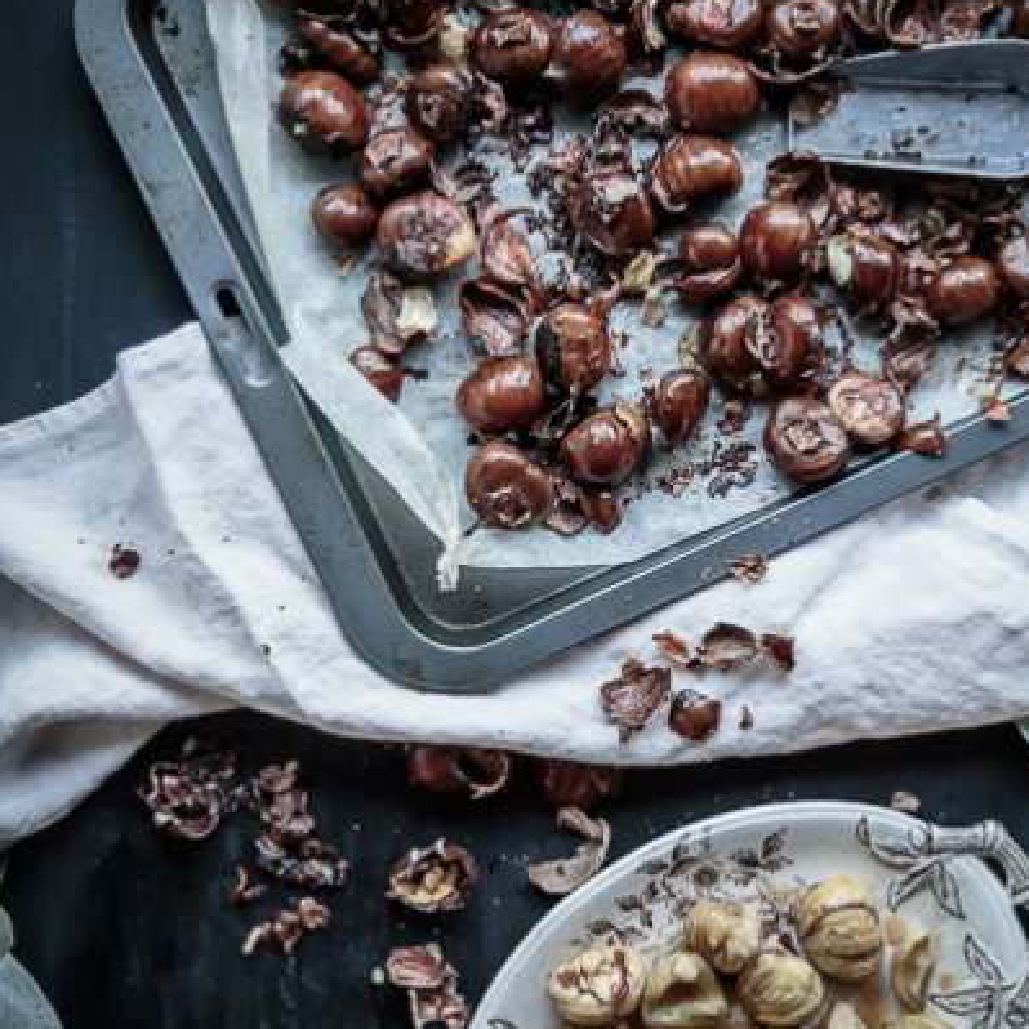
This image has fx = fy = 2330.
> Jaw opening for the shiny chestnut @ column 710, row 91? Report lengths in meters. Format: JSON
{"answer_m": 0.032}
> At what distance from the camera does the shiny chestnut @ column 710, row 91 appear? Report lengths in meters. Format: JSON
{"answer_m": 0.773}
